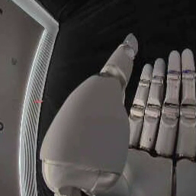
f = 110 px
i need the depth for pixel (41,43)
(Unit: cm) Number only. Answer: 123.0
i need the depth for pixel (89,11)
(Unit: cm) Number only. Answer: 100.3
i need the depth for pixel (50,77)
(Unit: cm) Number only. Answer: 117.9
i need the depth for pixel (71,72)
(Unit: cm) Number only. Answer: 93.5
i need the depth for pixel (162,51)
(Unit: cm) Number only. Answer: 48.3
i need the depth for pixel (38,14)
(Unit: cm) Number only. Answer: 117.4
